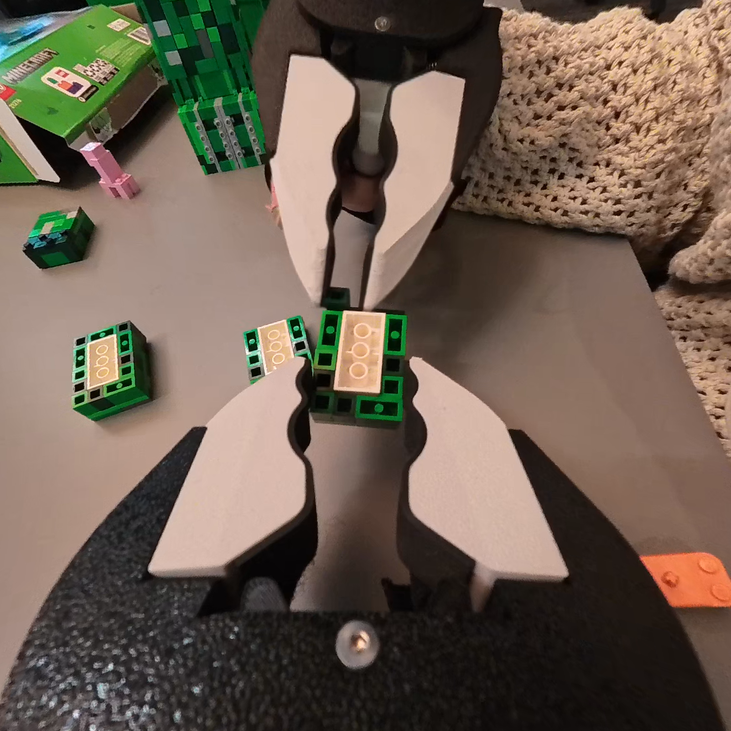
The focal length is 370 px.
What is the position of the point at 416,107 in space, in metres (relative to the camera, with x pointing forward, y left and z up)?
(0.143, -0.018, 0.095)

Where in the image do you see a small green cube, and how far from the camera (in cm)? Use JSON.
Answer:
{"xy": [58, 237], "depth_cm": 26.8}

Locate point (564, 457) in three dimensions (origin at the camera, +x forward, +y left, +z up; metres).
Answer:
(0.160, -0.086, -0.041)

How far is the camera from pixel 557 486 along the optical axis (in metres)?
0.078

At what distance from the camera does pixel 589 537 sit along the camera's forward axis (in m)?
0.067

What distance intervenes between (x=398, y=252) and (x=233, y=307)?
0.136m

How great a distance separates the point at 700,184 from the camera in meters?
0.225

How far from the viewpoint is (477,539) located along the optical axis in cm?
6.6

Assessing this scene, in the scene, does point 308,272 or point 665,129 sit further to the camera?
point 665,129

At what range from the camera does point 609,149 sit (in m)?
0.226

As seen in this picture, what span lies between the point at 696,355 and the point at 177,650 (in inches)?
9.80

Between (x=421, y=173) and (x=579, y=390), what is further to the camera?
(x=579, y=390)

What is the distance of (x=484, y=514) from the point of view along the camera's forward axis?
0.233ft

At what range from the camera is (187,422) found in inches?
7.33

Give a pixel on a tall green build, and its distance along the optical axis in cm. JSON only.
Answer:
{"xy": [200, 45], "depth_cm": 28.1}

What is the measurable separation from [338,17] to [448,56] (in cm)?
4.3

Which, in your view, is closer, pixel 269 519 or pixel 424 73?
pixel 269 519

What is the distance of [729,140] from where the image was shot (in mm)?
167

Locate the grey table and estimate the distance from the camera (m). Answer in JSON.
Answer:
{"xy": [135, 457], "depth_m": 0.176}

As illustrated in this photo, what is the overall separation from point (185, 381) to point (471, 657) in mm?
196

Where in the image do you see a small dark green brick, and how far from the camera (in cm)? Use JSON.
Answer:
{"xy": [337, 295], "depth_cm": 14.8}
